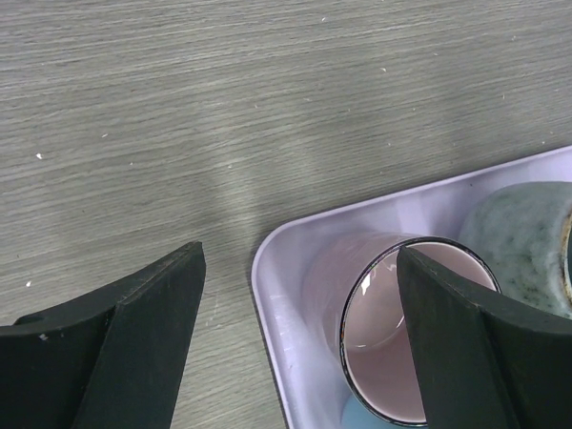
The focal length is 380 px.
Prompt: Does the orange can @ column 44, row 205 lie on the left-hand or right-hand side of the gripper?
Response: Not in frame

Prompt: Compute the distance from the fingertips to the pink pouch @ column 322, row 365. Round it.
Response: No pink pouch in view

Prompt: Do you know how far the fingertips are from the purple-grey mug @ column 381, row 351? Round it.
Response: 13 cm

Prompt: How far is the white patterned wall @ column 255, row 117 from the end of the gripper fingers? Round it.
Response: White patterned wall not found

